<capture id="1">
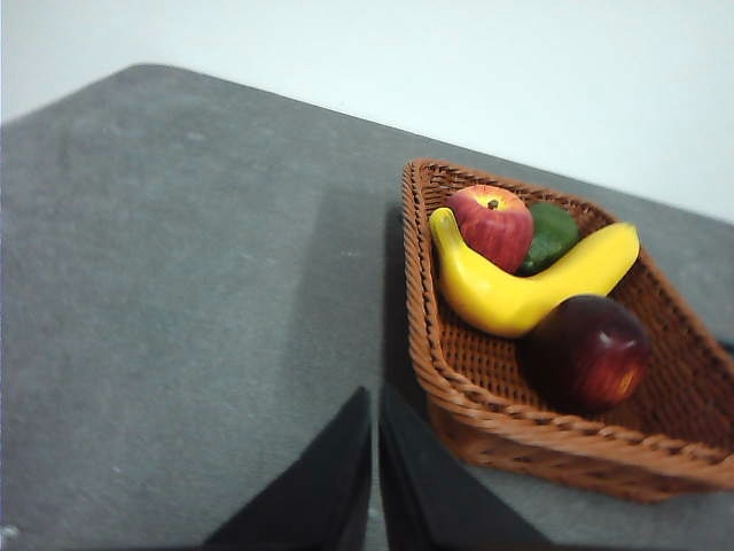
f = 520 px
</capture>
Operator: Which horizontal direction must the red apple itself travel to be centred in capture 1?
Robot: left
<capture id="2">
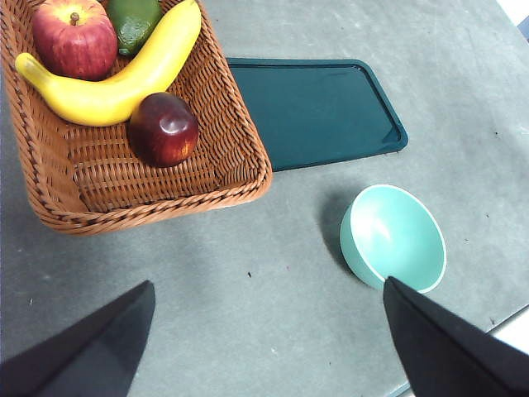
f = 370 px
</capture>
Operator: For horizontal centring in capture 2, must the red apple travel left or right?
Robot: right
